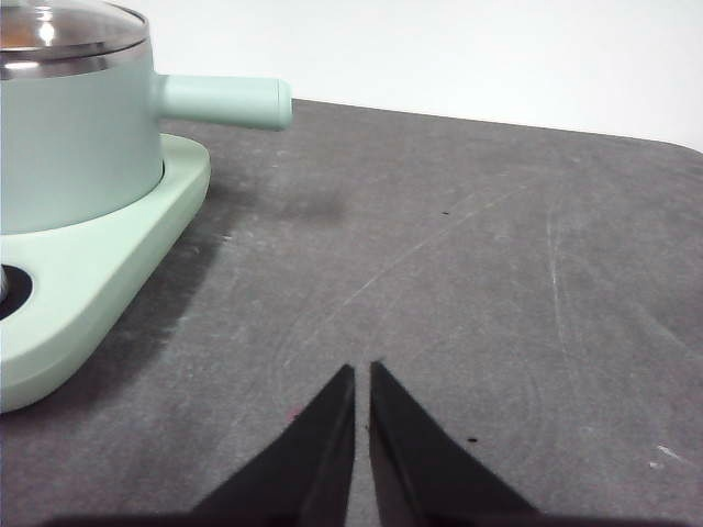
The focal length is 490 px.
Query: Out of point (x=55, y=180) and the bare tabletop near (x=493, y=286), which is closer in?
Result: point (x=55, y=180)
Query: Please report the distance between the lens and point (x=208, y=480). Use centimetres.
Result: 21.9 cm
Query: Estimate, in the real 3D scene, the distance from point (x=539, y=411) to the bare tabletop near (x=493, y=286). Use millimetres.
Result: 113 mm
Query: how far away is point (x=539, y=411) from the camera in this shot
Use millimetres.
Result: 270 mm
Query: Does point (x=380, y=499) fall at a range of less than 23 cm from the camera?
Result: yes
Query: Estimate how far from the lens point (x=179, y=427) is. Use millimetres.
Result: 239 mm
